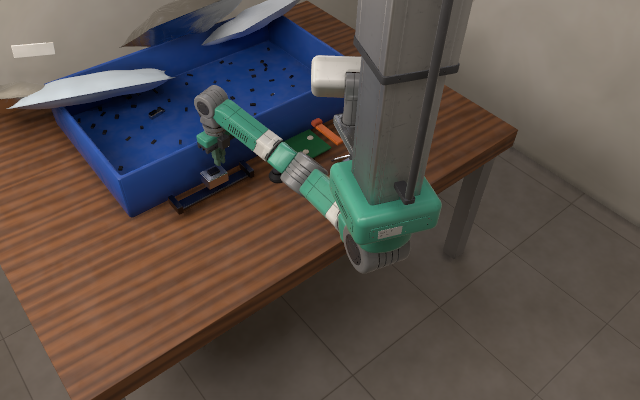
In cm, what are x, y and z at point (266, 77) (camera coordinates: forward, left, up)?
(225.0, 21.6, 49.5)

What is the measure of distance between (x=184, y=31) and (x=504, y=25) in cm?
165.7

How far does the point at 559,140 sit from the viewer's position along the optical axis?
9.465ft

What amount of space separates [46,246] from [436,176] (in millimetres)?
1247

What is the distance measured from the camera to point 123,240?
5.466ft

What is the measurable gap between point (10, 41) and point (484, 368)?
7.645 ft

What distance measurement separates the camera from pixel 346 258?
8.444 ft

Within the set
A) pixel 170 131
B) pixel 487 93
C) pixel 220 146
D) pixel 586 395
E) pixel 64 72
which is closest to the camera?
pixel 220 146

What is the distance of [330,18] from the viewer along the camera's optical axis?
2627 mm

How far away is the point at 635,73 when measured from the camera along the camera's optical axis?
242.3 centimetres

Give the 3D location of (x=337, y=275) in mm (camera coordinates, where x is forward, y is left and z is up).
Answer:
(2506, -79, -339)

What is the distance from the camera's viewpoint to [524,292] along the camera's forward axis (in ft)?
8.093

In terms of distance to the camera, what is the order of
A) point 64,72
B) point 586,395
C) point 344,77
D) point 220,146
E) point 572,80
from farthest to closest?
point 572,80 → point 64,72 → point 586,395 → point 220,146 → point 344,77

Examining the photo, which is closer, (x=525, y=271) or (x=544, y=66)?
(x=525, y=271)

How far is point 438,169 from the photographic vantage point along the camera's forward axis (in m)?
1.917

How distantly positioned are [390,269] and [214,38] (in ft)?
4.103

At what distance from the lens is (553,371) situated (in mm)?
2208

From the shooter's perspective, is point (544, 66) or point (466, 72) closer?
point (544, 66)

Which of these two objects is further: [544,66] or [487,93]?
[487,93]

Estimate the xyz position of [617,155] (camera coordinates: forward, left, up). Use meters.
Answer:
(2.665, -1.423, 0.213)

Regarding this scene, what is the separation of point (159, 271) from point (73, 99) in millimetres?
650

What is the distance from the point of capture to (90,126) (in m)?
2.008

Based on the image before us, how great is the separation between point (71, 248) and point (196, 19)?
0.946m
